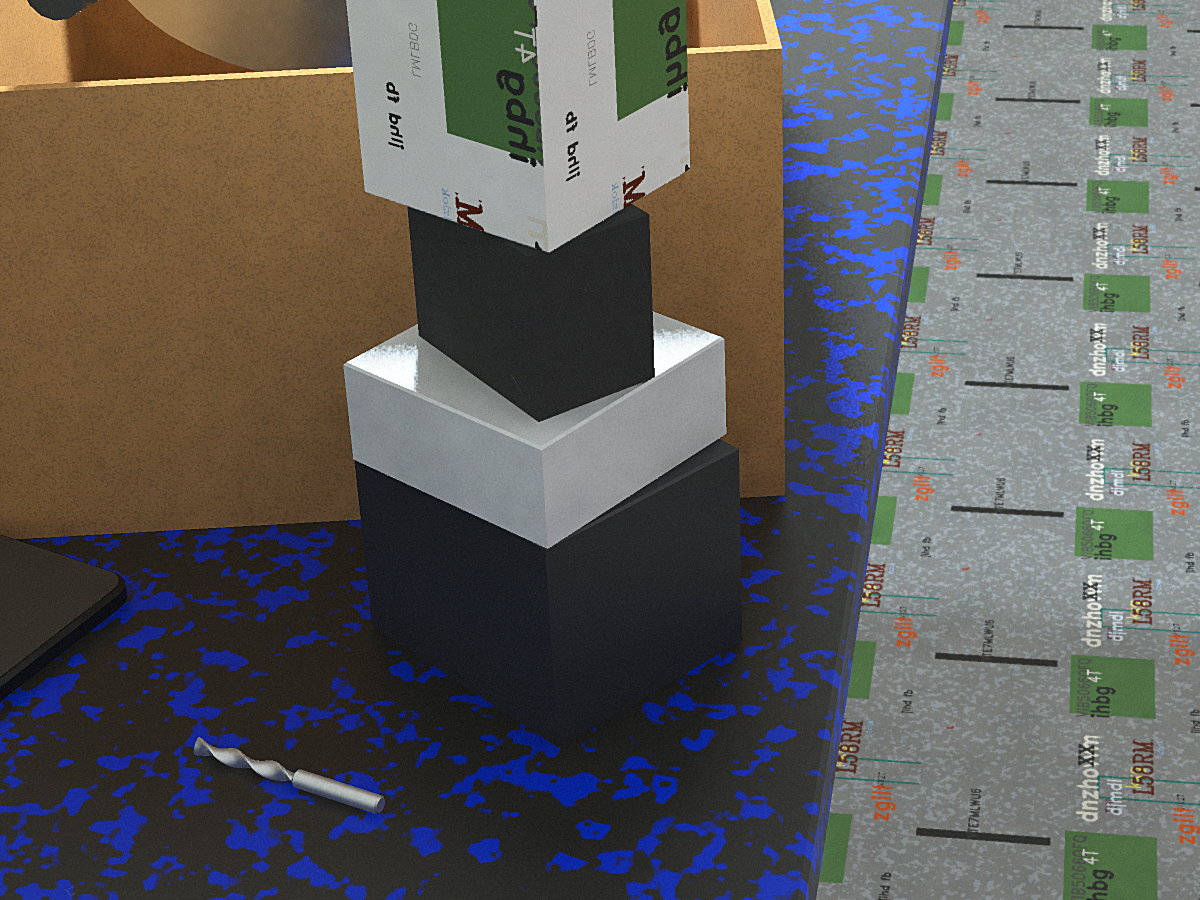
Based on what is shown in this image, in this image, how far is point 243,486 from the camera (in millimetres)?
920

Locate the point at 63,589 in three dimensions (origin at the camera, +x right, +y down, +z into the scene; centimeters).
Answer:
(-18.1, 4.7, 88.4)

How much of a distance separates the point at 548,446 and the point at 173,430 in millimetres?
202

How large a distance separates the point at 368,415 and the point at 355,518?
131mm

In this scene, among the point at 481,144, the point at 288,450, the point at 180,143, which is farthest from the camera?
the point at 288,450

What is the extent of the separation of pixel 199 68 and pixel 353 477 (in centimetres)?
40.6

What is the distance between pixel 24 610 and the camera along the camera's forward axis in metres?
0.874

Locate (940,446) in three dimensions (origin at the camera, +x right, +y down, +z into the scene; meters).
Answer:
(0.330, -0.003, 2.540)

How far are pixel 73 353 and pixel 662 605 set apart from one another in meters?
0.226

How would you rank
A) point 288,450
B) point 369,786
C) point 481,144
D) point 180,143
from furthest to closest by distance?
point 288,450 > point 180,143 > point 369,786 > point 481,144

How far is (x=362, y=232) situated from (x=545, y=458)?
15.1cm

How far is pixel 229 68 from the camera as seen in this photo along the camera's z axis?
4.137ft

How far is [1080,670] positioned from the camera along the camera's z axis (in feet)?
7.283

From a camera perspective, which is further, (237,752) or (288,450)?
(288,450)

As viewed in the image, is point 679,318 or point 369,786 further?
point 679,318

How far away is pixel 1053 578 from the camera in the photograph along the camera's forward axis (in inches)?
92.08

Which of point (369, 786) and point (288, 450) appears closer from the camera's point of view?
point (369, 786)

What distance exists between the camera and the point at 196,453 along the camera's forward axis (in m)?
0.912

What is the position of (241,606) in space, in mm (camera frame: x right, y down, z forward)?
(-121, 53, 885)

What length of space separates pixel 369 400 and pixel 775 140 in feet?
0.543

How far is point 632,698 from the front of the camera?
826mm

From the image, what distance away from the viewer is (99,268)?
87.3 centimetres

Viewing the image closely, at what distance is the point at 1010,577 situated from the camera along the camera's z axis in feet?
7.687
